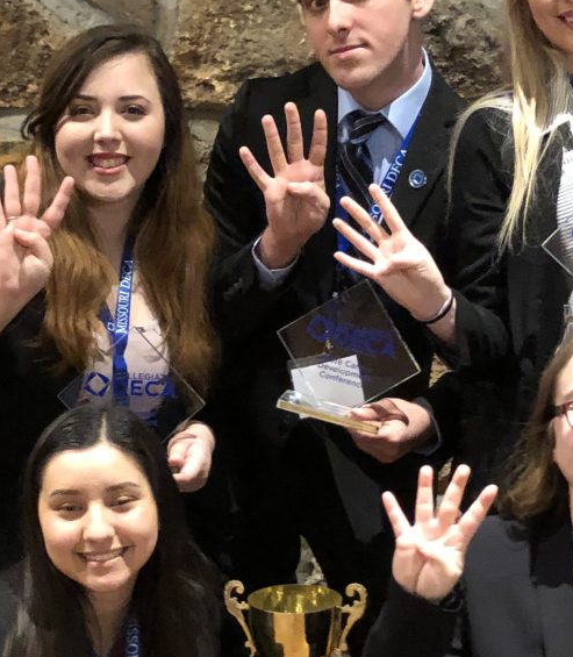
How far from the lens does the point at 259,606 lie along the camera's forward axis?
2.36 m

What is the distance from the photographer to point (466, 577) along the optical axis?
6.68ft

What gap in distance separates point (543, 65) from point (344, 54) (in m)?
0.32

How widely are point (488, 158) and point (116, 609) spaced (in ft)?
3.01

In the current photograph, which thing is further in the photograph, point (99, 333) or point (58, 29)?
point (58, 29)

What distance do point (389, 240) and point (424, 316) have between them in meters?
0.14

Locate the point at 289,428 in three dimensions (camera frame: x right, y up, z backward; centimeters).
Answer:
(1, -17, -251)

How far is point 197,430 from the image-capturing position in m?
2.46

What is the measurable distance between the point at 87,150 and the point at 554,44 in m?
0.78

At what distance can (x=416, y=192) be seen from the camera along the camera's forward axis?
7.96ft

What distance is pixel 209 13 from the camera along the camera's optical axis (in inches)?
116

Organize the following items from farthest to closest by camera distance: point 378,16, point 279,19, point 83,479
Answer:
point 279,19
point 378,16
point 83,479

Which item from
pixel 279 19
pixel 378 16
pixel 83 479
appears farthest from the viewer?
pixel 279 19

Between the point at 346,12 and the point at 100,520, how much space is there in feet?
3.08

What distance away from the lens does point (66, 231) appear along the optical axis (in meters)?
2.43

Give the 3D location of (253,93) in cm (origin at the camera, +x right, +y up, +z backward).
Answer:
(-6, 41, -260)

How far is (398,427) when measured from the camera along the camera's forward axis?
240 centimetres

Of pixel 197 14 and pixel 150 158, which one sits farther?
pixel 197 14

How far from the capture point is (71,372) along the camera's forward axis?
7.91ft

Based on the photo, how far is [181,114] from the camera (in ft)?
8.43

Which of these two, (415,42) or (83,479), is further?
(415,42)

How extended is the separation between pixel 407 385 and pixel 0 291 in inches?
28.2

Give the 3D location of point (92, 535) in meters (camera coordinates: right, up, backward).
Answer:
(-0.27, -0.28, -2.04)
